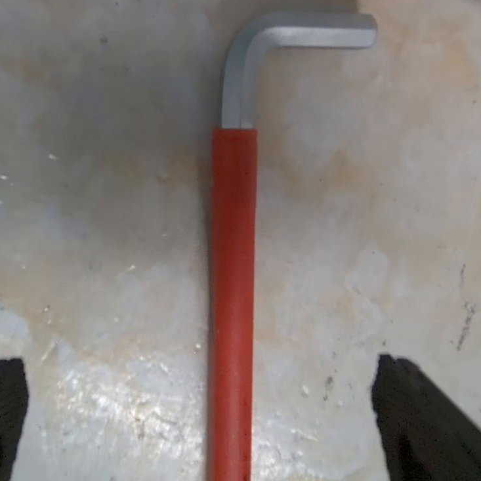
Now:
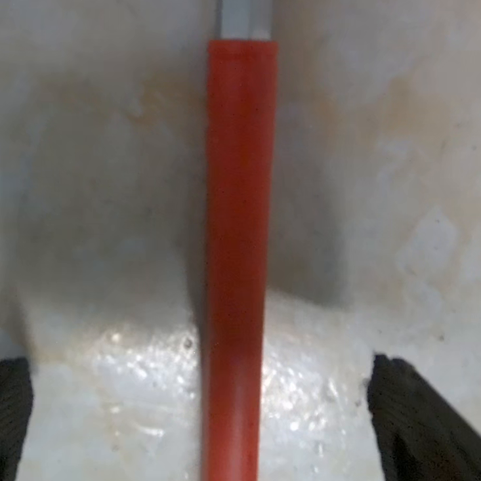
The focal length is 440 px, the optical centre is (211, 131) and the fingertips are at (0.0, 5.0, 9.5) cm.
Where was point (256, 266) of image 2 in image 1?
[248, 286]
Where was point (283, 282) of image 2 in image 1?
[265, 299]
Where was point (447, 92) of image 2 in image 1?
[372, 161]
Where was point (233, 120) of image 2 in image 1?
[229, 181]
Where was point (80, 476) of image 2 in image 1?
[114, 461]
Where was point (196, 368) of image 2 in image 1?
[204, 366]
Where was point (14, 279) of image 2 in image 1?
[74, 297]
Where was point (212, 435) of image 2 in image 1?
[217, 419]
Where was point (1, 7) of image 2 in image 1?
[77, 108]
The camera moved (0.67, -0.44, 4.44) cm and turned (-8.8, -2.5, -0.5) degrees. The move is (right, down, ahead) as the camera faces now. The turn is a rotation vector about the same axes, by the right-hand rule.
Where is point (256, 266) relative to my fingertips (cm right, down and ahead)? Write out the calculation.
Match in image 1: (248, 286)
Lens distortion: small, but non-square pixels can throw off triangulation
Estimated depth ≈ 8.6 cm
Right of the camera = (x - centre x) × depth / focal length = (256 - 211) × 8.6 / 440 = 0.9 cm
Down from the camera = (y - centre y) × depth / focal length = (266 - 131) × 8.6 / 440 = 2.6 cm
Offset = (right, down, depth) - fingertips = (0.9, 2.6, 8.6) - (0.0, 5.0, 9.5) = (0.9, -2.4, -0.9) cm
If I closed now, would that point be between the fingertips? no
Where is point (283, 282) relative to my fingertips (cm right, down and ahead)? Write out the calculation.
Match in image 1: (265, 299)
Lens distortion: small, but non-square pixels can throw off triangulation
Estimated depth ≈ 10.3 cm
Right of the camera ≈ 1.7 cm
Down from the camera ≈ 3.3 cm
Offset = (right, down, depth) - fingertips = (1.7, 3.3, 10.3) - (0.0, 5.0, 9.5) = (1.7, -1.7, 0.8) cm
If I closed now, would that point be between the fingertips? maybe
